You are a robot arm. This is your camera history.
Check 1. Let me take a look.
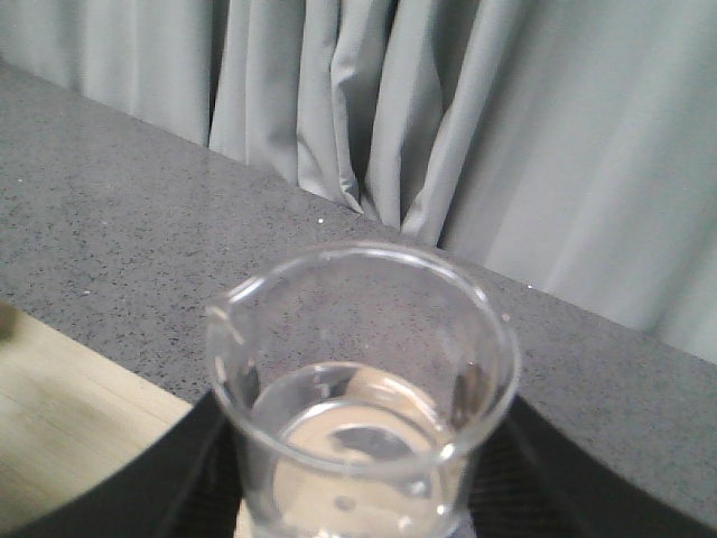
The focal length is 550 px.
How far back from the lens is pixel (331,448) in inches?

5.1 inches

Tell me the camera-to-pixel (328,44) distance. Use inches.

19.8 inches

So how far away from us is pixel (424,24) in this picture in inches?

18.1 inches

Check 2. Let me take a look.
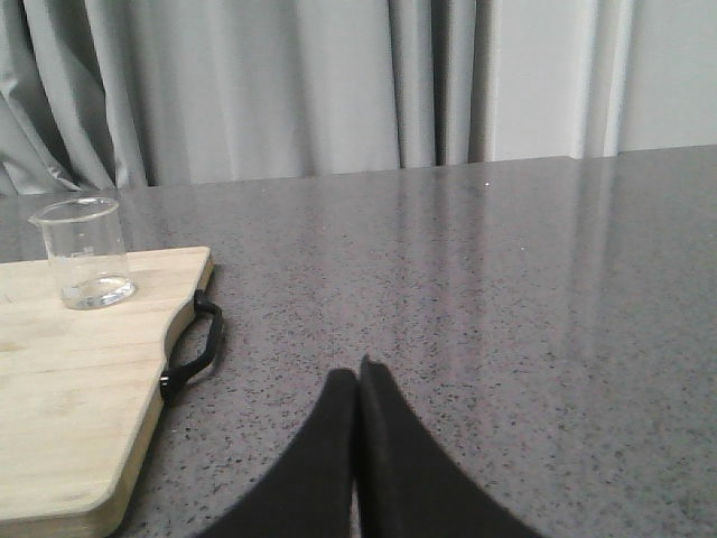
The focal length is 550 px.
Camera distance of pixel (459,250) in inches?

18.2 inches

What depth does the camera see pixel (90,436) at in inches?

9.2 inches

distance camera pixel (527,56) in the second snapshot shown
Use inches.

28.6 inches

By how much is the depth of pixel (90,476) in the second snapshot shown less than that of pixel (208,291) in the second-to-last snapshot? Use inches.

8.0 inches

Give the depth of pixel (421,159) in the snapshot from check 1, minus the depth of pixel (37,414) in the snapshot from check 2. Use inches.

11.5 inches

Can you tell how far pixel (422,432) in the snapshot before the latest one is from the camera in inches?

5.0 inches

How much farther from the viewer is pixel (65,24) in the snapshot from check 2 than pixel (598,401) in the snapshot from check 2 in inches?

15.8 inches

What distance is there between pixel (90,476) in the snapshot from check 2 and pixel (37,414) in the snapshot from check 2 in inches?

2.4 inches

